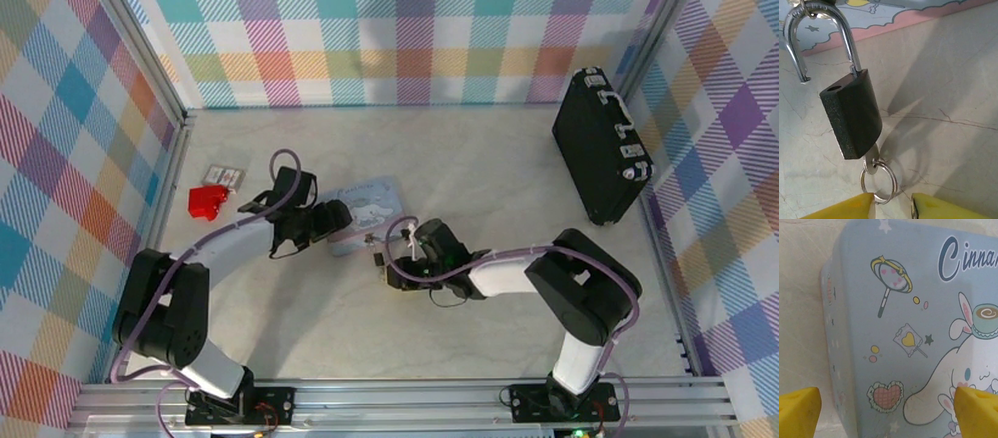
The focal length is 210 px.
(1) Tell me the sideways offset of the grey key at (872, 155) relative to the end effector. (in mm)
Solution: 10 left
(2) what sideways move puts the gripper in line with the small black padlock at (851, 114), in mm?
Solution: 15 left
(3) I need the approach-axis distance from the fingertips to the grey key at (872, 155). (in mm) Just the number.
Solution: 20
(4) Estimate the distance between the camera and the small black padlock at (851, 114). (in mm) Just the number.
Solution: 79
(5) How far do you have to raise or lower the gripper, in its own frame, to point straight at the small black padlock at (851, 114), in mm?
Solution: 41 up
